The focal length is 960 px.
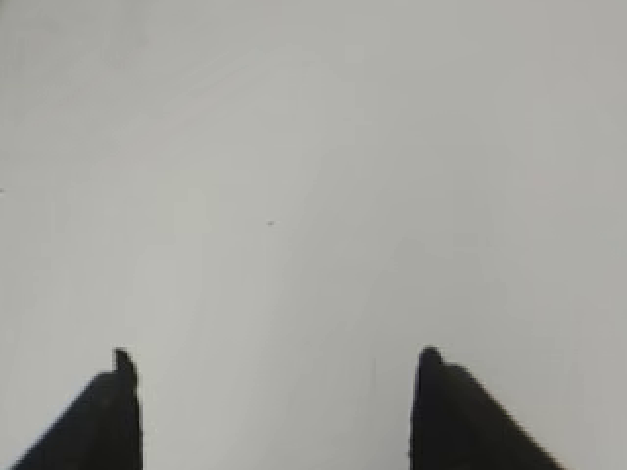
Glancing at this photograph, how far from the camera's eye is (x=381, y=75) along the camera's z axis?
1.505ft

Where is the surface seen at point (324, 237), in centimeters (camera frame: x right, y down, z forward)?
(0.5, 0.1, 40.5)

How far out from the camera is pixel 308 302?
15.24 inches

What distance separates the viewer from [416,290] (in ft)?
1.293

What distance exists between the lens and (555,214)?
419 mm

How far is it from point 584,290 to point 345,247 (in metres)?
0.099

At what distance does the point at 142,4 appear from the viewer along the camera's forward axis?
47.5cm

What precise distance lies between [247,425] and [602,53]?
259 millimetres

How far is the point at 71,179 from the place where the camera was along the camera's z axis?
41.4cm

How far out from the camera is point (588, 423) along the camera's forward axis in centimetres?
36.6

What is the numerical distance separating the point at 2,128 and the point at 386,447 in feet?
0.722

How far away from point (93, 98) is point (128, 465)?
35.4cm

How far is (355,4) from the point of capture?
1.591ft

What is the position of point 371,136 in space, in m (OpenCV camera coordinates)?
(0.026, -0.045, 0.438)

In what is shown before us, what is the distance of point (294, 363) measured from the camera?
372mm

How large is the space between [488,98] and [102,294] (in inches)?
7.95

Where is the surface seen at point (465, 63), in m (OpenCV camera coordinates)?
(0.073, -0.083, 0.467)

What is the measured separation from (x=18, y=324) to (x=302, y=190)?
0.430ft
